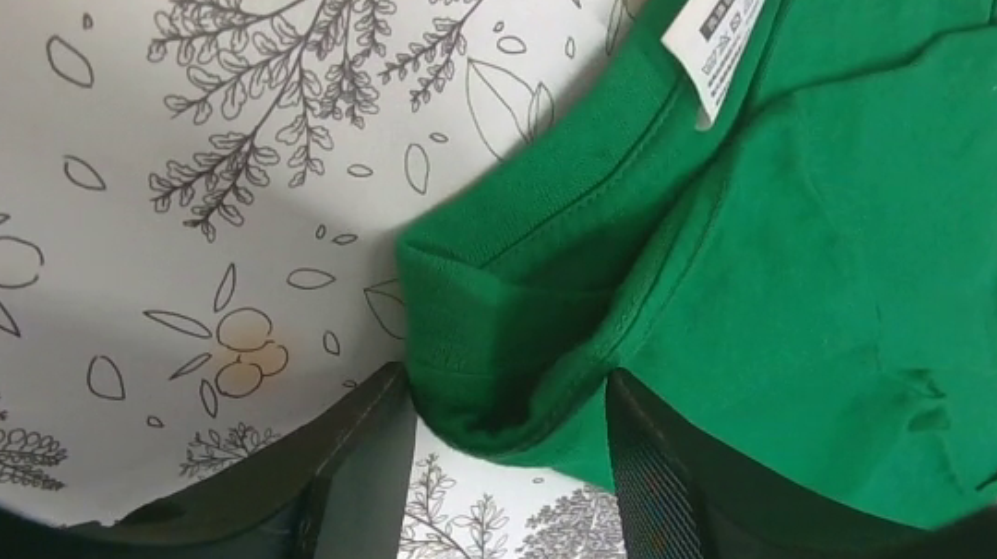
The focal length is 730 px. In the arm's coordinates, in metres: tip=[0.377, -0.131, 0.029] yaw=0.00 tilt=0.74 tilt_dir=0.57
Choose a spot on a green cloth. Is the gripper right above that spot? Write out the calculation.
Green cloth: pixel (855, 275)
Going straight down, the gripper lands at: (505, 383)
Offset right in the image ≈ 0.111 m
Offset up in the image ≈ -0.003 m
Image right, in the arm's axes = (cos(yaw), sin(yaw)) = (cos(0.00), sin(0.00)) = (1.000, 0.000)
Image up, in the arm's axes = (-sin(yaw), cos(yaw)) = (0.000, 1.000)
Move = offset right * image right + offset up * image up = 0.111 * (1.000, 0.000) + (-0.003) * (0.000, 1.000) = (0.111, -0.003) m
Goal = tip + move = (0.377, -0.131) + (0.111, -0.003) = (0.488, -0.134) m
Length of the move = sqrt(0.111^2 + (-0.003)^2) = 0.111 m
Lined up (within 0.02 m)? 0.111 >= 0.02, so no
